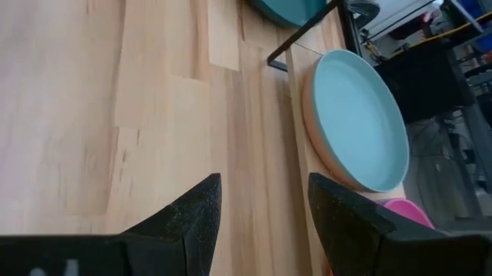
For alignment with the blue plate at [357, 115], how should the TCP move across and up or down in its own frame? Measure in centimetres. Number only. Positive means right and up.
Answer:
(13.5, -2.9)
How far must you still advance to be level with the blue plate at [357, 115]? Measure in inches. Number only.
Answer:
8.5
